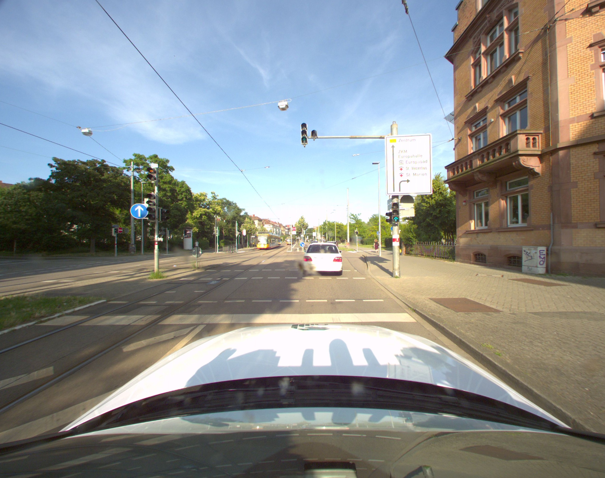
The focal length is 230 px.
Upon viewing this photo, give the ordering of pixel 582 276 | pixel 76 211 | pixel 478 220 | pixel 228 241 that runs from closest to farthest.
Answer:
1. pixel 582 276
2. pixel 478 220
3. pixel 76 211
4. pixel 228 241

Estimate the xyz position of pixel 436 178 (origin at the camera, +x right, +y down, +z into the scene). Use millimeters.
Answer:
(5144, -2306, 9007)

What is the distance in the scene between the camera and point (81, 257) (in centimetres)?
2502

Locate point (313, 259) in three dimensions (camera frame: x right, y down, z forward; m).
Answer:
(0.26, 0.90, 9.20)

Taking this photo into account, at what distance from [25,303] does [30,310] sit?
1.00 metres

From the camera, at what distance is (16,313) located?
4563 mm

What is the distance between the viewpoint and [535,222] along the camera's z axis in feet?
30.0

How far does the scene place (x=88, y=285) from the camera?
770cm

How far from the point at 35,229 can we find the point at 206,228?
22269mm

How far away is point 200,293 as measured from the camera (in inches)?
264

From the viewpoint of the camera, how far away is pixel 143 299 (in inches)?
241

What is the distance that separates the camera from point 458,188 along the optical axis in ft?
42.1

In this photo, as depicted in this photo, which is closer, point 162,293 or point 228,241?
point 162,293

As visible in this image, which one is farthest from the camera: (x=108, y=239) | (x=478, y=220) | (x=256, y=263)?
(x=108, y=239)

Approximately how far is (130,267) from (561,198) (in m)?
21.1

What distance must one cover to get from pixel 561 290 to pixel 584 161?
534cm

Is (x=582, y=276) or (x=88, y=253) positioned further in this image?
(x=88, y=253)

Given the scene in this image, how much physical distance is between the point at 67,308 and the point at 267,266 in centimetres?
882

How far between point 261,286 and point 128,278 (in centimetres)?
600

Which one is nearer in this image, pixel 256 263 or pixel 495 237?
pixel 495 237

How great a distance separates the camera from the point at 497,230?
35.3ft

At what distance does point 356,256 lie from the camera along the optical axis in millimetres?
23821

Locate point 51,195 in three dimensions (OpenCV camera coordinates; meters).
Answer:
(-30.98, -5.10, 27.44)
